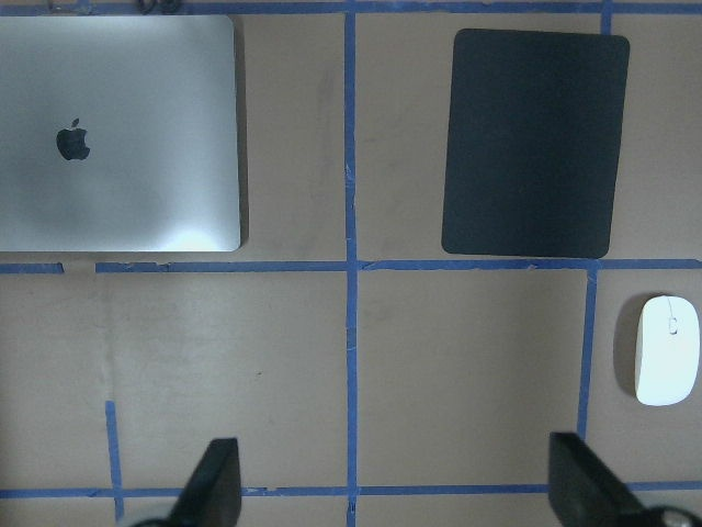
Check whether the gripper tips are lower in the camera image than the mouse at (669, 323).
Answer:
yes
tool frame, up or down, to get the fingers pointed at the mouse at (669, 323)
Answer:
down
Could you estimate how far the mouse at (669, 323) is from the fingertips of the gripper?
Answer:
17.6 inches
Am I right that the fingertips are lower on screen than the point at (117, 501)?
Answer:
no
